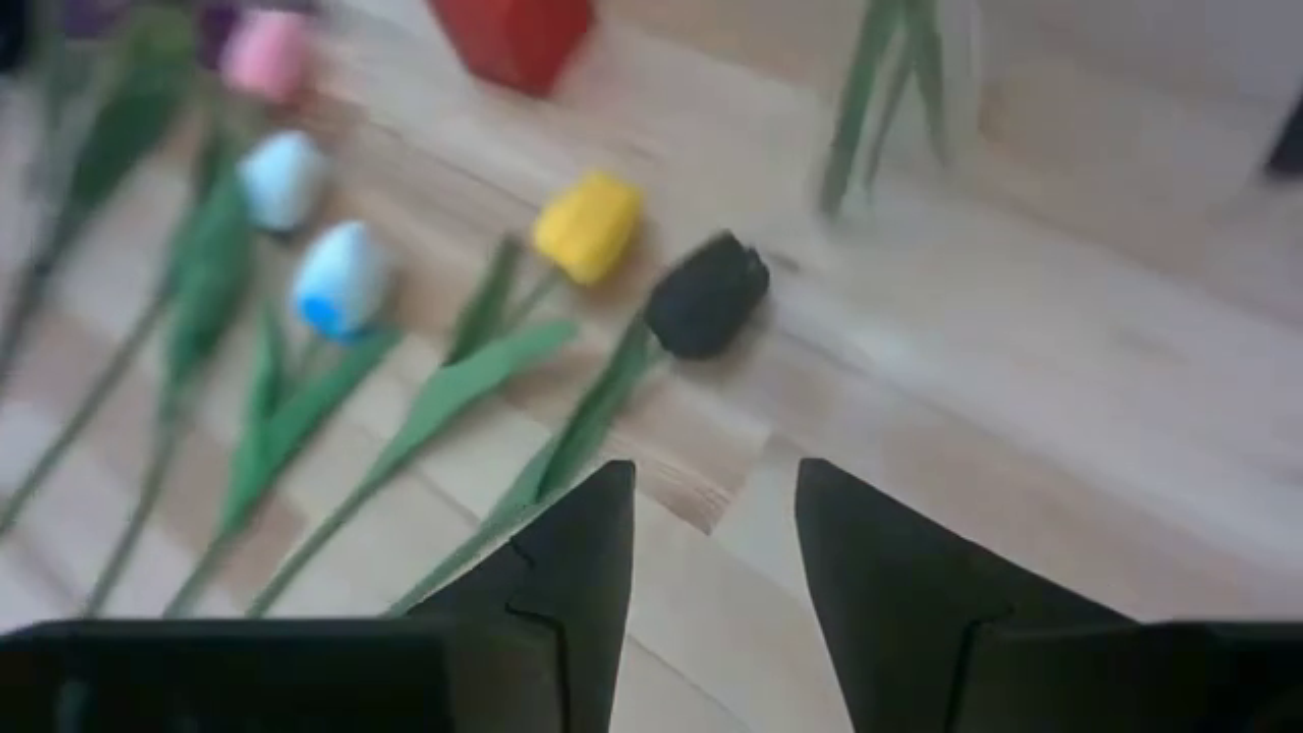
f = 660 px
Query: If the dark tulip at (707, 296) is dragged toward the blue-white tulip at (288, 165), which side of the dark tulip at (707, 296) leads, left or right?
1. left 2. right
Result: 1. left
Query: Scanning the picture right to left like Arabic text, which would you reach first, the dark tulip at (707, 296) or the blue-white tulip at (288, 165)?
1. the blue-white tulip 2. the dark tulip
Result: 2. the dark tulip
Query: Of the statements the dark tulip at (707, 296) is nearer or the pink tulip at (265, 64) is nearer, regarding closeness to the lens, which one is an error?
1. the pink tulip is nearer 2. the dark tulip is nearer
Result: 1. the pink tulip is nearer
Query: Suppose one were moved onto the camera's line of sight to the other, both keeping their distances. Which of the dark tulip at (707, 296) or the pink tulip at (265, 64) would do the blocking?
1. the pink tulip 2. the dark tulip
Result: 2. the dark tulip
